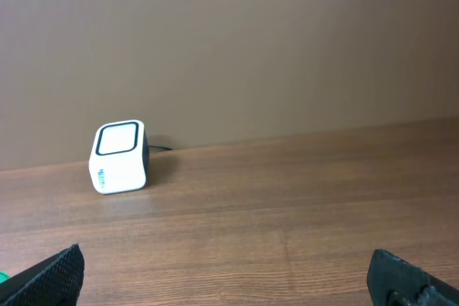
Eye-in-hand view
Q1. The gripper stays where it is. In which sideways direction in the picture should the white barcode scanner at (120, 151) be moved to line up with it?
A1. right

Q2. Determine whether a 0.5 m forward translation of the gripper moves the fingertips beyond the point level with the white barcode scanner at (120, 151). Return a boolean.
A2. true

